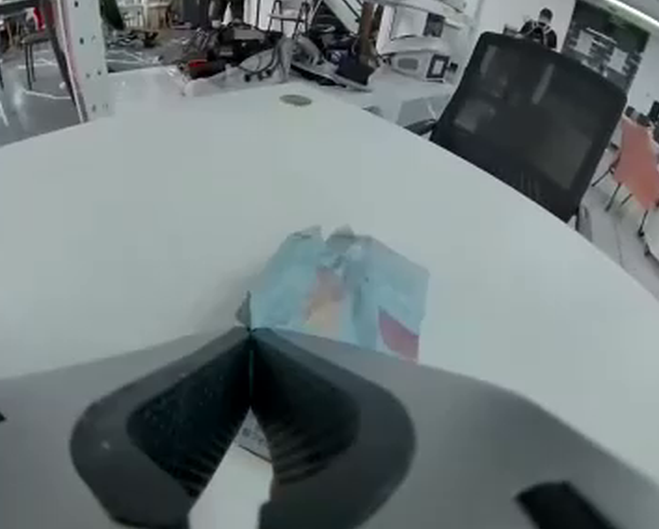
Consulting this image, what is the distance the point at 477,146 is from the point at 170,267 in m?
0.917

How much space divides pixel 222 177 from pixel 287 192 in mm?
72

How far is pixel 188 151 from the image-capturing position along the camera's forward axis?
284mm

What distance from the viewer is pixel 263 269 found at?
21.5 cm

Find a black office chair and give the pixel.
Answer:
[531,123]

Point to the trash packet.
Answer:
(343, 285)

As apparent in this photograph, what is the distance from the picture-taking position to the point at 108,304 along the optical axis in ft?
0.524

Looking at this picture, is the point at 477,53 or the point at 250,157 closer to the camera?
the point at 250,157

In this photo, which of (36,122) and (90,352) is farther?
(36,122)

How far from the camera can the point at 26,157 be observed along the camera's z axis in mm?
200

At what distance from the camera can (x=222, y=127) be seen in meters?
0.337

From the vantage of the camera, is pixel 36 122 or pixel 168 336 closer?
pixel 168 336

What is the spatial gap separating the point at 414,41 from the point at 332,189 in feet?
5.379

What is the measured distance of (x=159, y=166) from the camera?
255 millimetres

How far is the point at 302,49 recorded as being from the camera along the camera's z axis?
0.912 meters

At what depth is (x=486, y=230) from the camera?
31.5 cm

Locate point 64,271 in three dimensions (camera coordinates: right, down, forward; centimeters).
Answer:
(-19.7, 1.7, 15.8)

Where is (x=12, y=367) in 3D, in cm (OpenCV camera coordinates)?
(-18.9, 8.3, 11.0)

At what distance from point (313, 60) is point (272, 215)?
3.116 ft
